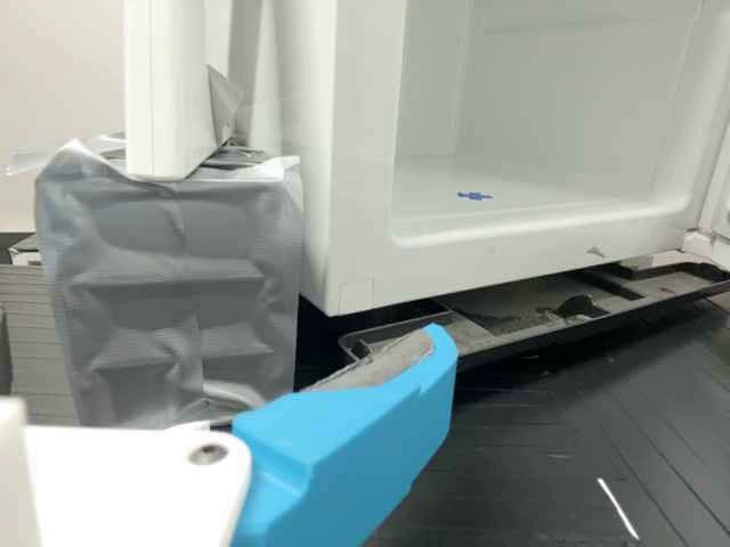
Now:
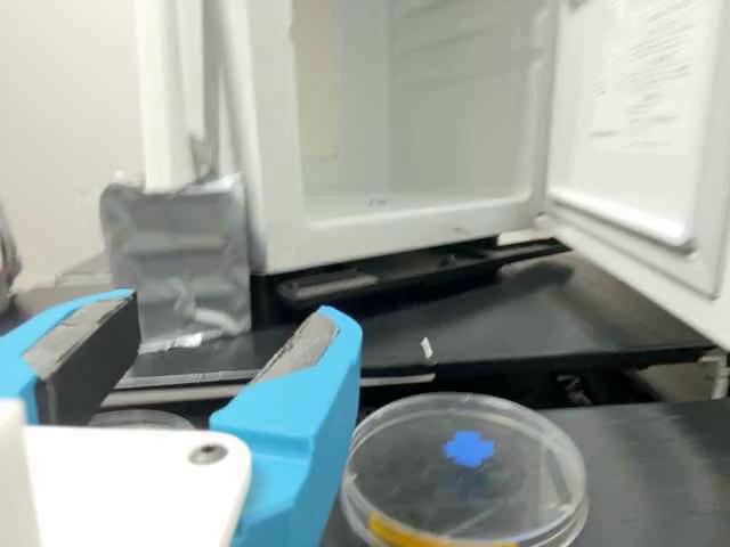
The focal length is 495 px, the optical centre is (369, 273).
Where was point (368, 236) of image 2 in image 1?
[478, 260]
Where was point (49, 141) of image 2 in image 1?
[21, 64]
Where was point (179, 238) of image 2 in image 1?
[183, 263]
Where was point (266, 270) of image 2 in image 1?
[324, 311]
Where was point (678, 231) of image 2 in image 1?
out of view
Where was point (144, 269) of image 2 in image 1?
[116, 313]
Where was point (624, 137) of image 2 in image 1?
out of view
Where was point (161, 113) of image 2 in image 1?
[162, 24]
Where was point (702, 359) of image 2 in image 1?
out of view
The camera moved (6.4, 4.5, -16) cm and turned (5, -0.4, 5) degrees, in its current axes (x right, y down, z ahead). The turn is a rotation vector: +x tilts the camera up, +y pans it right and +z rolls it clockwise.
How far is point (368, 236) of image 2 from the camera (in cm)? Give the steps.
Same point in image 1: (478, 260)
Lens distortion: small
Corrected for the turn = (478, 260) rotated by (-5, 0.4, -5) degrees = (482, 294)
Disparity in x = 482 − 368 = 114 px
Pixels from centre = 482 − 369 = 113 px
Depth = (focal length × move right − pixels from centre × move ahead) ÷ disparity = (495 × 6.4 − 113 × (-16)) ÷ 114 = (3168 − (-1808)) ÷ 114 = 4976 ÷ 114 = 43.6 cm
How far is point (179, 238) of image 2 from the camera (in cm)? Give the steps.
Same point in image 1: (183, 263)
Lens distortion: small
Corrected for the turn = (183, 263) rotated by (-5, 0.4, -5) degrees = (188, 322)
Disparity in y = 322 − 238 = 84 px
Pixels from centre = 322 − 273 = 49 px
Depth = (focal length × move down − pixels from centre × move ahead) ÷ disparity = (495 × 4.5 − 49 × (-16)) ÷ 84 = (2227.5 − (-784)) ÷ 84 = 3011.5 ÷ 84 = 35.9 cm
